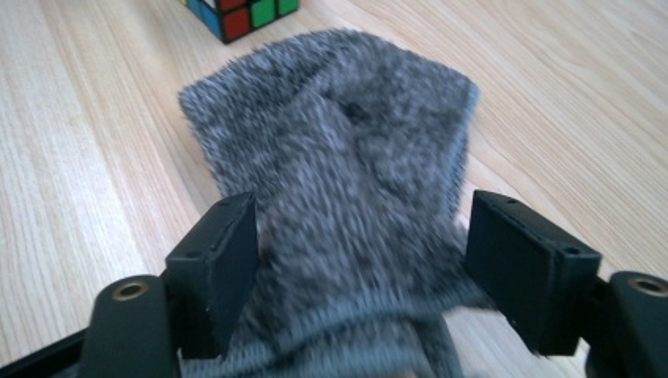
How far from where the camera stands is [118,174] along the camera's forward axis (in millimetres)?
154

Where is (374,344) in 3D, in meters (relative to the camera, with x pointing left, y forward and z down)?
(-0.011, 0.089, 0.041)

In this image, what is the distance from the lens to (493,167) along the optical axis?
0.18 meters

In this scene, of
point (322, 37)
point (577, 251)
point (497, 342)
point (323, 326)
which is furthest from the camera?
point (322, 37)

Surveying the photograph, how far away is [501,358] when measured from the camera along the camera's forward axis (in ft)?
0.45

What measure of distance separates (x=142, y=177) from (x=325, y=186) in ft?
0.30

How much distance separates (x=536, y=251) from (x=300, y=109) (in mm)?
102

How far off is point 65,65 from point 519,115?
0.810 ft

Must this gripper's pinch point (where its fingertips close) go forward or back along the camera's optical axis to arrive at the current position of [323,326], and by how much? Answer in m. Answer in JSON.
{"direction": "back", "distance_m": 0.023}

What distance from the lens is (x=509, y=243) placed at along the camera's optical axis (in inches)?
3.10

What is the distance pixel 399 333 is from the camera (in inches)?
3.62

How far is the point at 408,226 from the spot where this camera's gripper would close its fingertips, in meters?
0.02

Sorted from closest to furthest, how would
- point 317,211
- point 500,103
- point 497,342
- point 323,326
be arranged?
point 323,326, point 317,211, point 497,342, point 500,103

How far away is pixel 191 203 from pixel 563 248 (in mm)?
137

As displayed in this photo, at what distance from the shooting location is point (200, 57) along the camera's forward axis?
0.19 metres

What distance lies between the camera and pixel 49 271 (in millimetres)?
133

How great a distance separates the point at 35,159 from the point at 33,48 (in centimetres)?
7.1

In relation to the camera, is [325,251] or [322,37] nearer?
[325,251]

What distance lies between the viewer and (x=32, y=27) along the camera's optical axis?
0.18 m

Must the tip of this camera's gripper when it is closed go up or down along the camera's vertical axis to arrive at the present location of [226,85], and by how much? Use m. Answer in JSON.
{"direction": "up", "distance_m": 0.049}

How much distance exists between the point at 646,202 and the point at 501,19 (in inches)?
5.59

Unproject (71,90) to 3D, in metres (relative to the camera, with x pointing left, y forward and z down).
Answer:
(0.131, 0.170, -0.049)

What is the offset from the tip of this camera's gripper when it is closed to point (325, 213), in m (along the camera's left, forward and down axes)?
(0.012, 0.005, 0.002)

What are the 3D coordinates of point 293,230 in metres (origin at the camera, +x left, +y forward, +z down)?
(0.011, 0.097, 0.012)

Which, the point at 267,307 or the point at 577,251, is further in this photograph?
the point at 267,307

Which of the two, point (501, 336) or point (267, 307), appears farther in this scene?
point (501, 336)

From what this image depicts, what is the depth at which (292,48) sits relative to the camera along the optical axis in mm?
155
